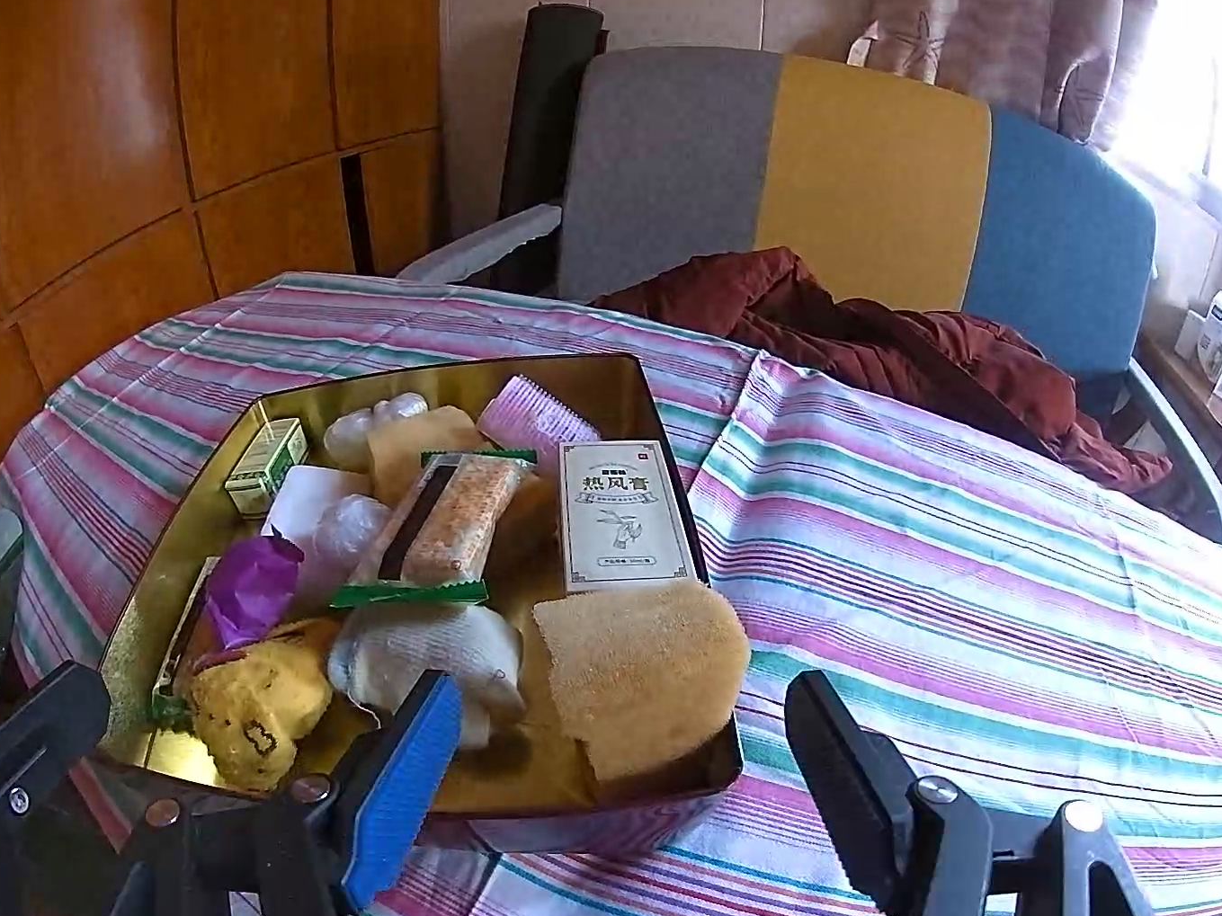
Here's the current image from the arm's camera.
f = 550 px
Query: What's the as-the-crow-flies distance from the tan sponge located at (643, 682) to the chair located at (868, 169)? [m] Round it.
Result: approx. 0.93 m
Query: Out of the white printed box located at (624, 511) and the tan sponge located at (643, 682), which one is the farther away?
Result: the white printed box
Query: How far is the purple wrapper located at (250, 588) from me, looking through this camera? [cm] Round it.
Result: approx. 20 cm
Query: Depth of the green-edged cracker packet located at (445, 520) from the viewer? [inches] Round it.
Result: approx. 9 in
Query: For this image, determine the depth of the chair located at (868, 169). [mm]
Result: approx. 703 mm
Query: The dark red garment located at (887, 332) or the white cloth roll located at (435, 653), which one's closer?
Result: the white cloth roll
